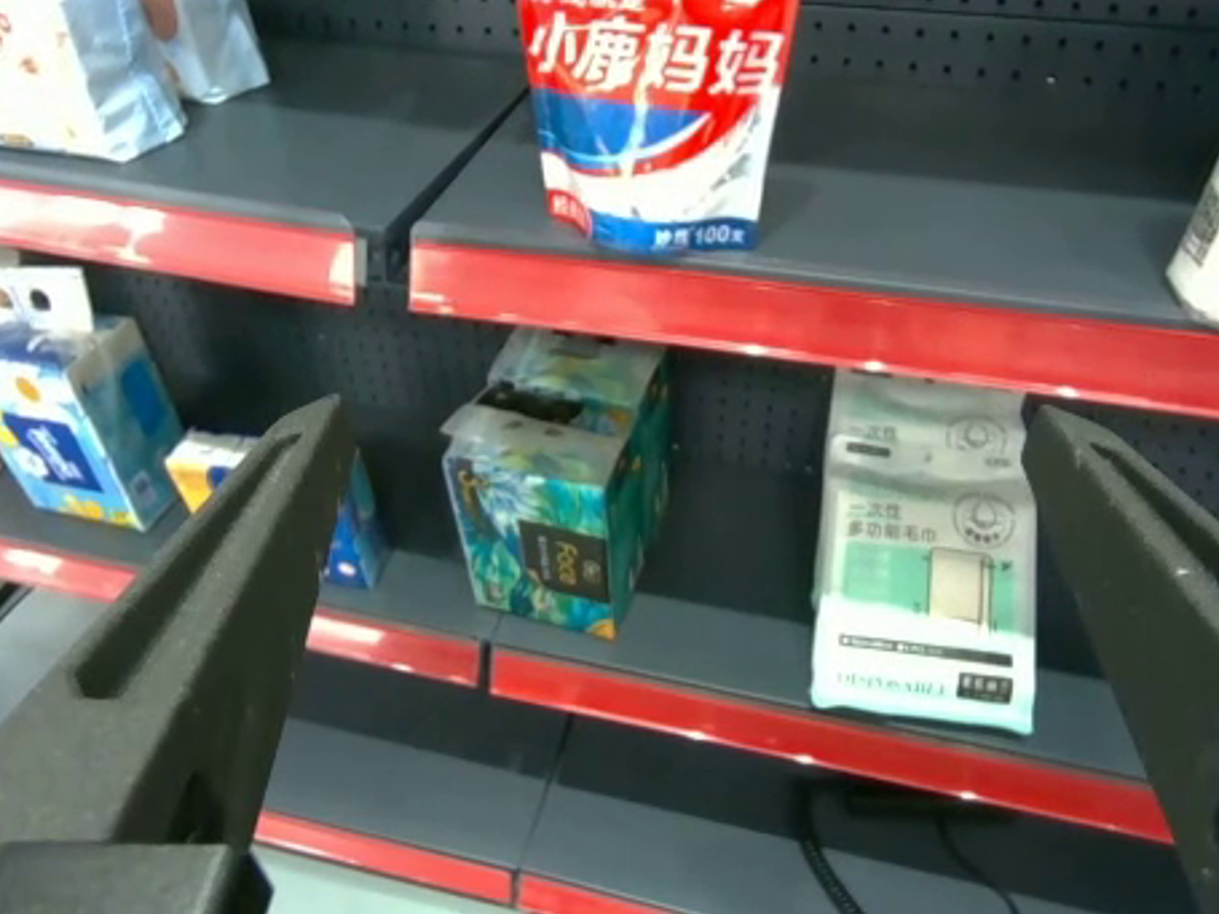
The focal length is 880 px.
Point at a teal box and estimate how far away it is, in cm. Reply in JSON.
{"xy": [550, 473], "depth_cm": 62.7}
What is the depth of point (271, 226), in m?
0.487
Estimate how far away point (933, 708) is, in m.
0.670
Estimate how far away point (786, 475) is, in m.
0.869
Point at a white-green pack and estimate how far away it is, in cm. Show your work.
Position in the image: (925, 556)
Edge pixels: (817, 542), (1036, 560)
Span in pixels = √((1036 − 817)² + (560 − 542)²) = 220 px
Real span ≈ 17.2 cm
Depth = focal length × real span ÷ span in pixels = 880 × 17.2 ÷ 220 = 68.8 cm
